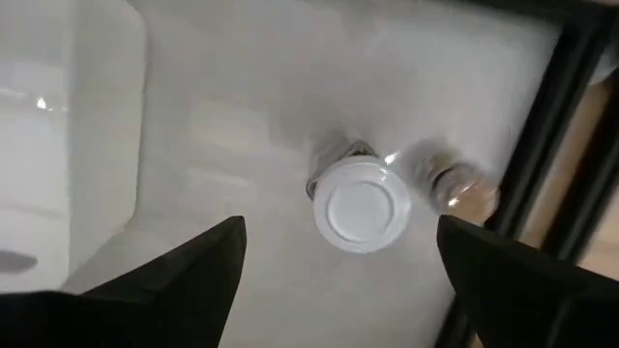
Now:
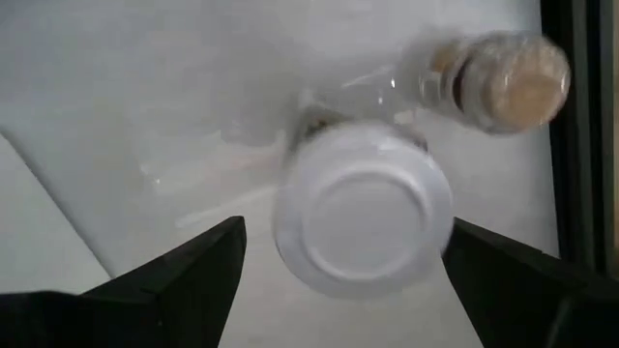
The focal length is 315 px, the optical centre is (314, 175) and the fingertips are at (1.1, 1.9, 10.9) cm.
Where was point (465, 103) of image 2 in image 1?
[436, 191]
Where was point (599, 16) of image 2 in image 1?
[532, 189]
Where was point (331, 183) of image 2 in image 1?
[358, 181]
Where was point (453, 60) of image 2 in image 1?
[443, 164]
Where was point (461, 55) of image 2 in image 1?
[449, 164]
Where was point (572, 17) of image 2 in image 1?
[518, 181]
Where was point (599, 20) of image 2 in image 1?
[531, 191]
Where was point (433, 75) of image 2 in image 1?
[428, 166]
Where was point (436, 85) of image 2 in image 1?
[426, 172]
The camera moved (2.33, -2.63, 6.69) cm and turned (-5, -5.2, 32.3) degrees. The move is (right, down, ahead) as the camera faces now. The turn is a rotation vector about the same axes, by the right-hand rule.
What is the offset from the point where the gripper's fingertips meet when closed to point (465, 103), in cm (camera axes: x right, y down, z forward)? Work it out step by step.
Same point in image 1: (436, 191)
Lens distortion: small
With the camera's turn undone = (436, 191) rotated by (5, 5.2, -32.3) degrees = (451, 86)
Parallax in y = 86 - 103 = -17 px
Pixels from centre = 86 - 175 = -89 px
Depth = (focal length * move down - pixels from centre * move ahead) / parallax = (315 * (-2.63) - (-89) * 6.69) / (-17) = (-828.45 - (-595.41)) / (-17) = -233.04 / (-17) = 13.7 cm
Right of the camera = (x - centre x) * depth / focal length = (465 - 314) * 13.7 / 315 = 6.6 cm
Down from the camera = (y - centre y) * depth / focal length = (103 - 175) * 13.7 / 315 = -3.1 cm
Offset = (right, down, depth) - fingertips = (6.6, -3.1, 13.7) - (1.1, 1.9, 10.9) = (5.5, -5.0, 2.8) cm
Between the fingers? no
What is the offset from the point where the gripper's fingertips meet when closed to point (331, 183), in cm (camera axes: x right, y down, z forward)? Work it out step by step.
Same point in image 1: (358, 181)
Lens distortion: small
With the camera's turn undone = (358, 181) rotated by (5, 5.2, -32.3) degrees = (375, 122)
Parallax in y = 122 - 183 = -61 px
Pixels from centre = 122 - 175 = -53 px
Depth = (focal length * move down - pixels from centre * move ahead) / parallax = (315 * (-2.63) - (-53) * 6.69) / (-61) = (-828.45 - (-354.57)) / (-61) = -473.88 / (-61) = 7.8 cm
Right of the camera = (x - centre x) * depth / focal length = (331 - 314) * 7.8 / 315 = 0.4 cm
Down from the camera = (y - centre y) * depth / focal length = (183 - 175) * 7.8 / 315 = 0.2 cm
Offset = (right, down, depth) - fingertips = (0.4, 0.2, 7.8) - (1.1, 1.9, 10.9) = (-0.7, -1.7, -3.1) cm
Between the fingers? no
